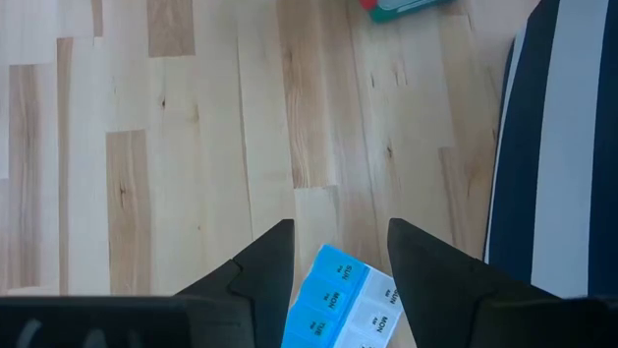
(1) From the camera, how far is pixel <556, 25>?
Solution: 242 mm
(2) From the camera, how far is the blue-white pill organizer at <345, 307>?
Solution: 273 mm
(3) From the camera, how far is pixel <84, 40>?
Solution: 317 mm
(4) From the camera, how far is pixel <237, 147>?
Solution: 315 mm
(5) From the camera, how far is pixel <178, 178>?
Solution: 307 mm
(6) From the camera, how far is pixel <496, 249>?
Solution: 288 mm
